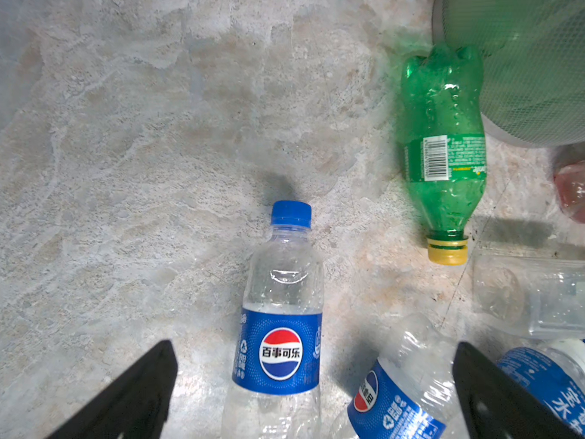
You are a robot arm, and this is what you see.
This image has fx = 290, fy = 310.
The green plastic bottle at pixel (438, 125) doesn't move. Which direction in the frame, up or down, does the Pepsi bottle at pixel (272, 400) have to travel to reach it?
up
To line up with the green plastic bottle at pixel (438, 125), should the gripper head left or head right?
right
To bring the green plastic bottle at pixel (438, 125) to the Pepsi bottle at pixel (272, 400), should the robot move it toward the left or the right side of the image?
left
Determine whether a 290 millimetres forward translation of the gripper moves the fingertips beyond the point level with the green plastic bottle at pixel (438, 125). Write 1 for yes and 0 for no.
1
